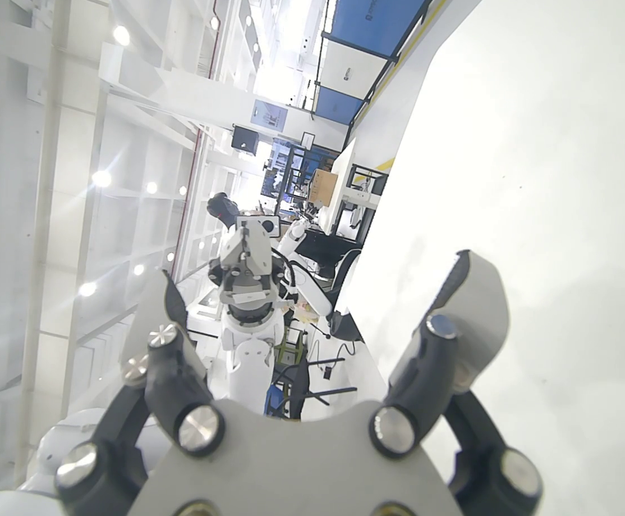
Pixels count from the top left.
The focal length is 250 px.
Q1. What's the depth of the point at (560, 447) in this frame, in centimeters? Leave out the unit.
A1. 14.8

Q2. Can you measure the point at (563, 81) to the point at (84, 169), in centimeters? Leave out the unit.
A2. 384.9

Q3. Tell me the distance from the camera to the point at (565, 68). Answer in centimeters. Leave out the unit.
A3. 19.0

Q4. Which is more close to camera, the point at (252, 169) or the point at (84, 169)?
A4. point at (84, 169)

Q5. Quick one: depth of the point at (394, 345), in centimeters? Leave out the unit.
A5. 36.6

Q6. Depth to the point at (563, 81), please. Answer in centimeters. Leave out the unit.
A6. 19.1

